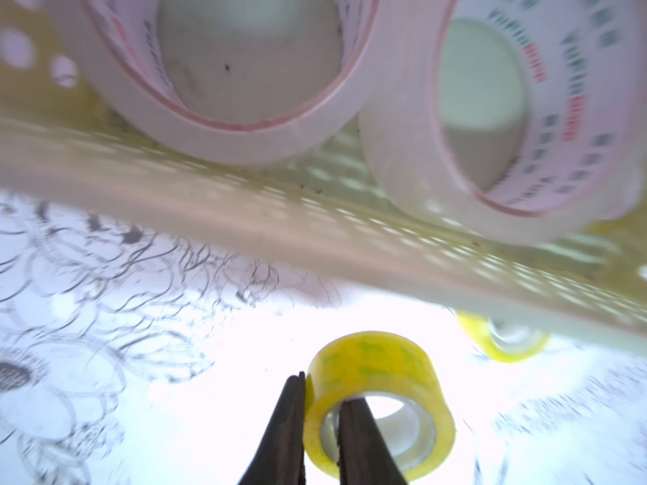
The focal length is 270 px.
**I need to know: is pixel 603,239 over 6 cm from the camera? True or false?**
true

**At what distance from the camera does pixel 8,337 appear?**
12.2 cm

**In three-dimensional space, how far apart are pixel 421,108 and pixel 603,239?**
14.5 cm

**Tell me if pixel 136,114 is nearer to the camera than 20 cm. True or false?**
true

